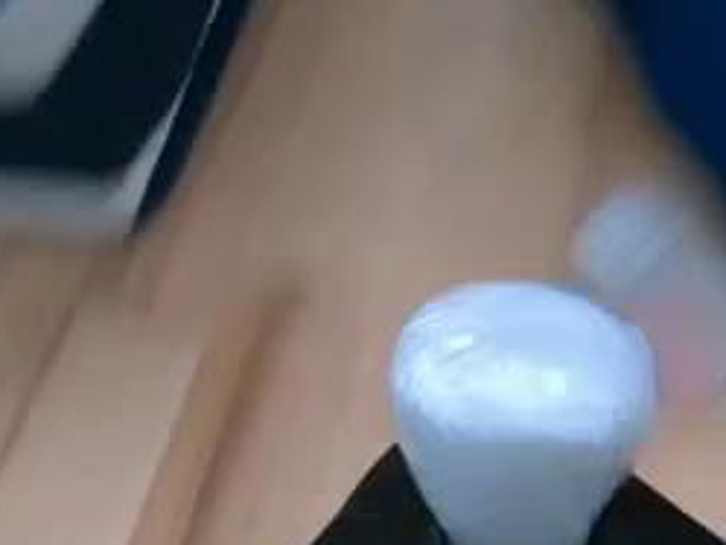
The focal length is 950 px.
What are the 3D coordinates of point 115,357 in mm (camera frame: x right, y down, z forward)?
(-73, 25, 283)

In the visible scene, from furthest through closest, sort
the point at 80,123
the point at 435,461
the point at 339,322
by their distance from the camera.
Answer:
the point at 339,322
the point at 80,123
the point at 435,461

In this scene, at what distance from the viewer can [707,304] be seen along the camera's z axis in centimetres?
27.1

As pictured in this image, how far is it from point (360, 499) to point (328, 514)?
172 mm

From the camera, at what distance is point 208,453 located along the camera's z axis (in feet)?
0.869

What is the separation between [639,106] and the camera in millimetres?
308

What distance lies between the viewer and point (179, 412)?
272mm

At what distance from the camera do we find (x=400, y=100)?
320 mm

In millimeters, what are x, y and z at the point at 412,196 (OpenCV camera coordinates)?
(16, -24, 301)

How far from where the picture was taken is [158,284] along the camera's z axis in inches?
11.58

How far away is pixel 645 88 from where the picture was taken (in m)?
0.281

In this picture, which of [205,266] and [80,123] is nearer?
[80,123]

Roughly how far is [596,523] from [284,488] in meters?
0.186

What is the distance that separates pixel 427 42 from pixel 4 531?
0.206 metres

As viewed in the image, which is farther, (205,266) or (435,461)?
(205,266)

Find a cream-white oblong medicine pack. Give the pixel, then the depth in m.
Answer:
(523, 386), 0.077 m

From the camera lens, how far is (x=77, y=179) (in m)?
0.273

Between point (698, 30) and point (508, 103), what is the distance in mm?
76
